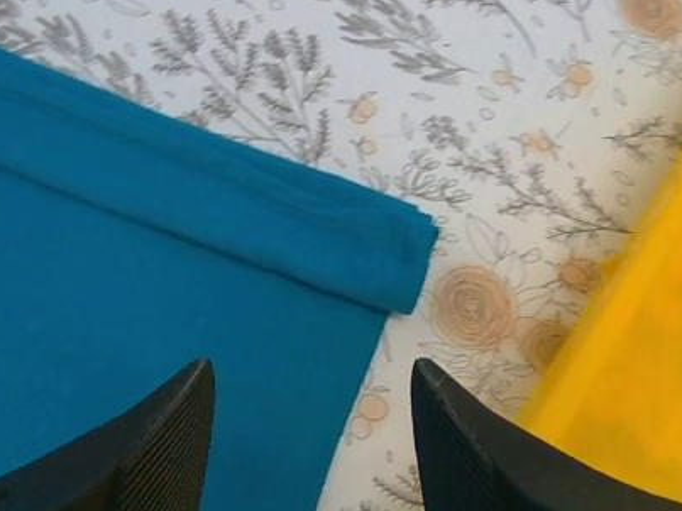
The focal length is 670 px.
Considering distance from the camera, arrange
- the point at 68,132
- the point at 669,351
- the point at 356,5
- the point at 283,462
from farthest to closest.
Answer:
the point at 356,5
the point at 669,351
the point at 68,132
the point at 283,462

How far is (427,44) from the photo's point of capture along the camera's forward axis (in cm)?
33.9

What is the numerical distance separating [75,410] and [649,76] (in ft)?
1.061

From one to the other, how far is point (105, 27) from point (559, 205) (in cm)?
23.2

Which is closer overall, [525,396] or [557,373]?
[557,373]

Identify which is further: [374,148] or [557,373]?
[374,148]

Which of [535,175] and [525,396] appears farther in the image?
[535,175]

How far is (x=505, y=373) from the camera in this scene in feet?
0.972

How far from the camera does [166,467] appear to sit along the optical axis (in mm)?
99

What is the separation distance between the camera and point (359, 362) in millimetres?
284

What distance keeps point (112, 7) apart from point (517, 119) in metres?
0.203

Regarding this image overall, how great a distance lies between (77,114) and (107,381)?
0.118 metres

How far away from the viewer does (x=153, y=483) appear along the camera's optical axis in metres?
0.091

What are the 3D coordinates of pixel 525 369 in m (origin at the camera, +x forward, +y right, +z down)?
(0.298, 0.082, 0.051)

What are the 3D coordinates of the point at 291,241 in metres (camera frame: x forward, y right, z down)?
(0.287, -0.021, -0.006)

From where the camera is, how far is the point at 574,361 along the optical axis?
0.238 meters

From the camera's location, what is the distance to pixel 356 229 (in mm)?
288

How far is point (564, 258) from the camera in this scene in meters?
0.317

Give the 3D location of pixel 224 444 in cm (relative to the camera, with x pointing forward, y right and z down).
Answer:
(26.6, -4.8, 7.7)

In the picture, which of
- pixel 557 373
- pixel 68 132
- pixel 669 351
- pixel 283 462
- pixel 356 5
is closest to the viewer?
pixel 557 373

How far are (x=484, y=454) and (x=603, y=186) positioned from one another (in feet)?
0.891

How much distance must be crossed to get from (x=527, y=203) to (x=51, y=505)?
11.25 inches

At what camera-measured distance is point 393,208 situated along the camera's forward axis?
0.964ft
